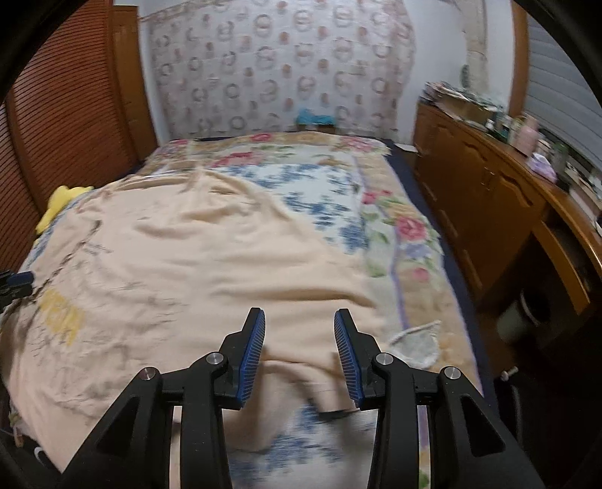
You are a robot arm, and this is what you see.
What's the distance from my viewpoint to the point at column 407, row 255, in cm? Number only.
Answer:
61.2
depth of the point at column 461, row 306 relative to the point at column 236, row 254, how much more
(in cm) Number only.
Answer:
31.7
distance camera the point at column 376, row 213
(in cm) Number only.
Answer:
73.3
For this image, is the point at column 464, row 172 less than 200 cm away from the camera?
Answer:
Yes
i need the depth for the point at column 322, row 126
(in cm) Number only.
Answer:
162.5
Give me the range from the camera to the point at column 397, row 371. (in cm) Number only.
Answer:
6.7
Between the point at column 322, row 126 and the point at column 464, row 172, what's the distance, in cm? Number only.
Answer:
109.5
